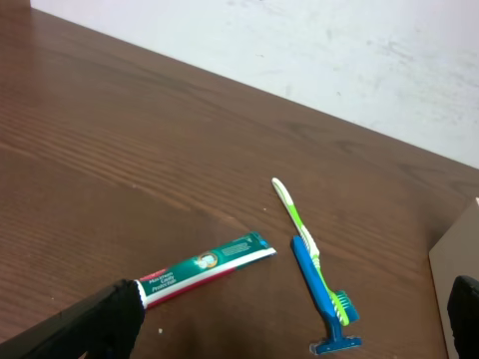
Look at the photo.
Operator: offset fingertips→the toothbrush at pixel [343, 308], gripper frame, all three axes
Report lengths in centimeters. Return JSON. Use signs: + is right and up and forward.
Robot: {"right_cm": 4.7, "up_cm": -14.4, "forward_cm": 12.6}
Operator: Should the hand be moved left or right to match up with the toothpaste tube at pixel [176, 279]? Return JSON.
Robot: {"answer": "left"}
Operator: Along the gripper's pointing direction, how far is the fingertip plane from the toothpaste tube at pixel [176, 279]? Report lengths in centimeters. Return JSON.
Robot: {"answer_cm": 11.0}
